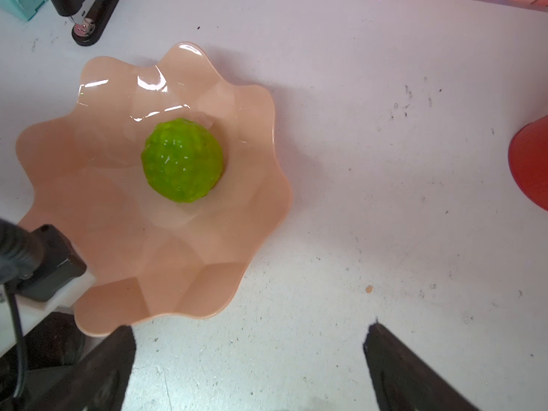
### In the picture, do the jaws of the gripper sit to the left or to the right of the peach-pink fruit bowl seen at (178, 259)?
Right.

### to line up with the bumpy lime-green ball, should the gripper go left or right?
Left.

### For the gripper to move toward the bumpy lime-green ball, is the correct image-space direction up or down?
Up.

